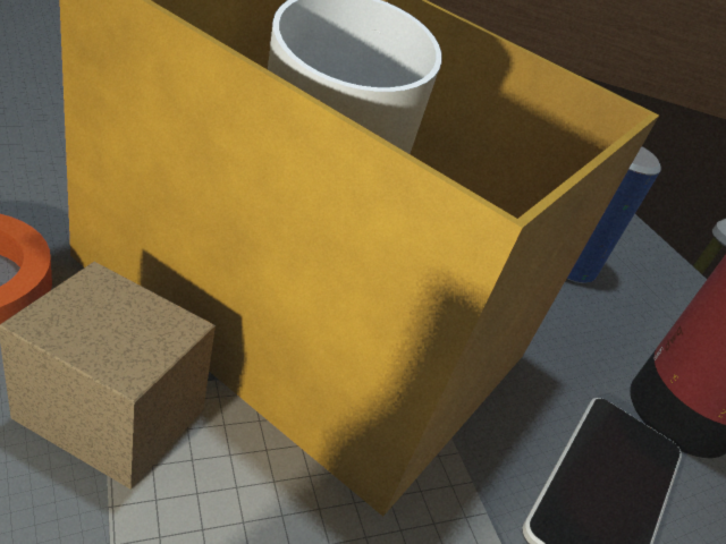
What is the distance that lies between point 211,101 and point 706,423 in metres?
0.409

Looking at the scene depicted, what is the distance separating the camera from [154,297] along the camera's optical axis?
1.269 feet

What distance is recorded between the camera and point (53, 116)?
2.128ft

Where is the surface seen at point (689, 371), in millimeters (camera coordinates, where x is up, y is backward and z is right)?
(-72, -479, 237)

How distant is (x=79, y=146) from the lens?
439 mm

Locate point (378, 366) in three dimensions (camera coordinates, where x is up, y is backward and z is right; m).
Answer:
(-0.050, -0.351, 0.008)

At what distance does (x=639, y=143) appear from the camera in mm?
404

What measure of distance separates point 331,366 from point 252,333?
62 millimetres

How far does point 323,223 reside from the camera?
33.3cm

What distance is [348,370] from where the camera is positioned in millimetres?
366

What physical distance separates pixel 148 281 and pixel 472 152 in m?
0.247

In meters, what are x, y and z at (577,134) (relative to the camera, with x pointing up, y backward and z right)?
(0.091, -0.437, 0.142)

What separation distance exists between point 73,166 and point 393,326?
0.261 meters

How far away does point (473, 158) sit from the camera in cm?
49.2

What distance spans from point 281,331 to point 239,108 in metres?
0.129

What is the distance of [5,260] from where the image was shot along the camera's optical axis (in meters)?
0.492

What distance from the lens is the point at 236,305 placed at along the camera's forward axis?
1.329 feet
